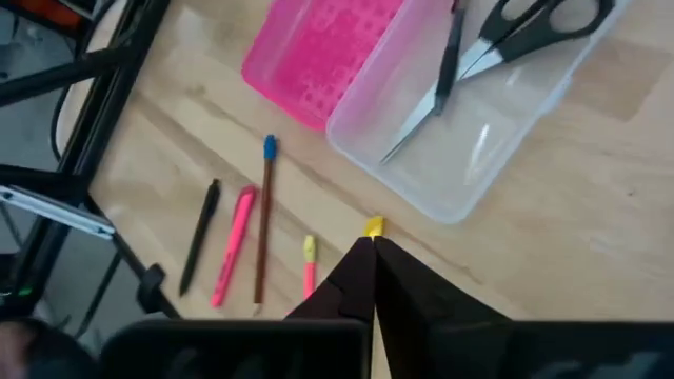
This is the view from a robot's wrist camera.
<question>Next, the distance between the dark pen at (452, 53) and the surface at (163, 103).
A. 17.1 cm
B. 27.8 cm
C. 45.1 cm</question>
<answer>C</answer>
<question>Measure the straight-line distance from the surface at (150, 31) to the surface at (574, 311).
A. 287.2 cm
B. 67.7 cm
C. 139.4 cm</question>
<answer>B</answer>
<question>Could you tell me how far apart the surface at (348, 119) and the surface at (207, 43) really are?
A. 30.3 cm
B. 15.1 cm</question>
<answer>A</answer>
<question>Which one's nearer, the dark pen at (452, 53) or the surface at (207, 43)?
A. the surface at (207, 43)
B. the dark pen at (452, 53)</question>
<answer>B</answer>
